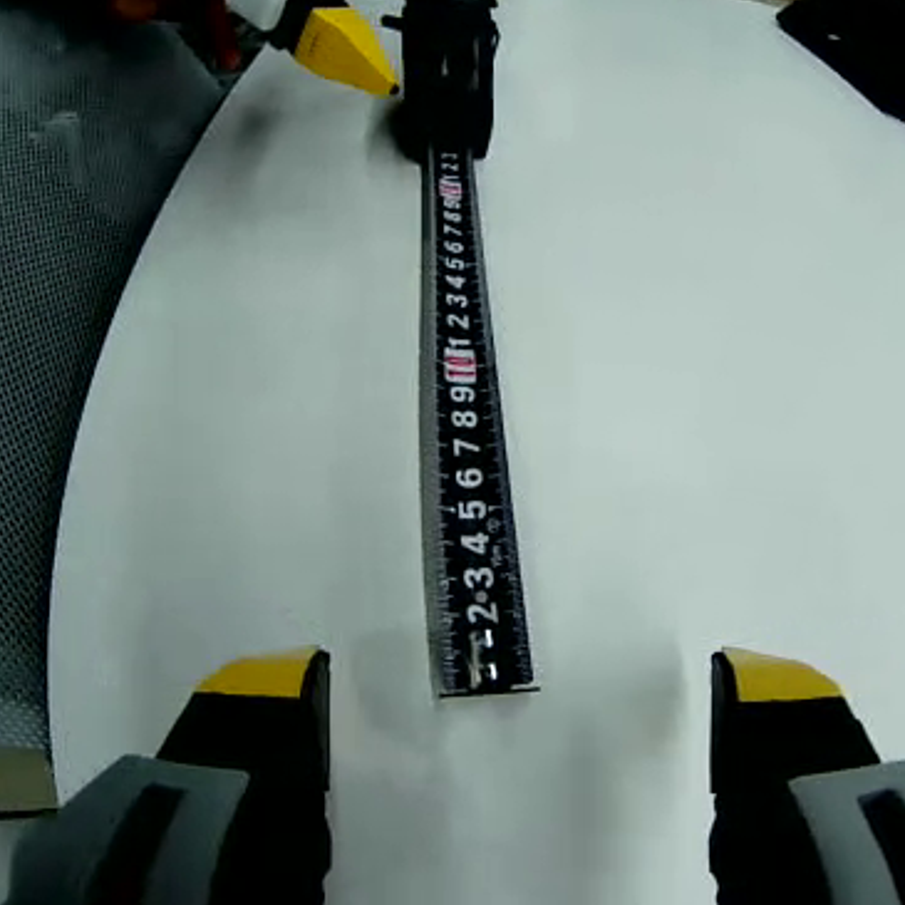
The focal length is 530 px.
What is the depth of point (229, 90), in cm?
32.2
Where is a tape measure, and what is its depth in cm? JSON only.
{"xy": [469, 534], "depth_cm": 14.3}
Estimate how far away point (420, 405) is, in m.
0.177
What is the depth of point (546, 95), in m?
0.289
